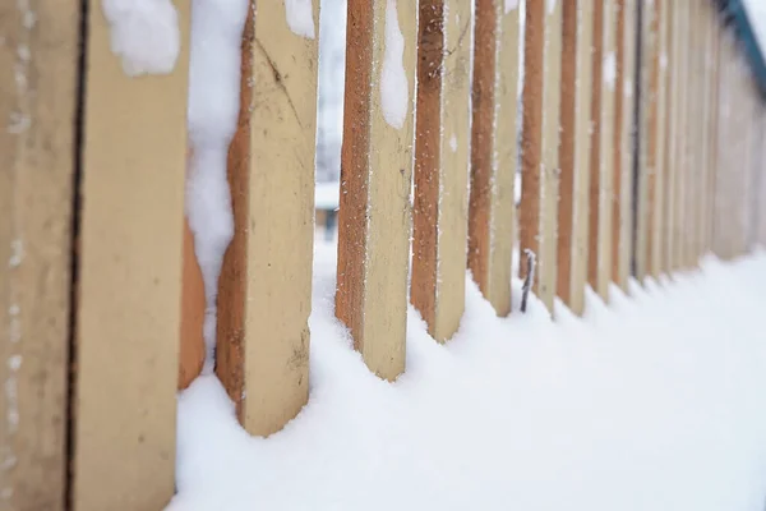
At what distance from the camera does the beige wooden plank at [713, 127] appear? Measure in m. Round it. Around 3.0 m.
